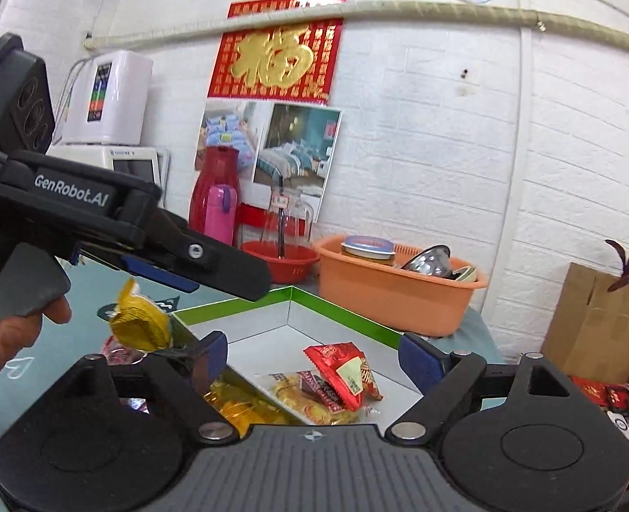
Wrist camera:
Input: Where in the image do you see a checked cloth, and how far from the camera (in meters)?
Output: I can't tell, because I don't see any checked cloth.
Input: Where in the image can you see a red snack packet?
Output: (x=344, y=372)
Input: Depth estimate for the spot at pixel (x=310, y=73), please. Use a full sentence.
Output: Measured from the camera, the spot at pixel (x=310, y=73) is 0.726 m away.
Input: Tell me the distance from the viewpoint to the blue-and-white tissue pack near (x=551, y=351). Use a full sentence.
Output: I don't see the blue-and-white tissue pack anywhere in the frame.
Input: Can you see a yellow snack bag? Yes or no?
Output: yes
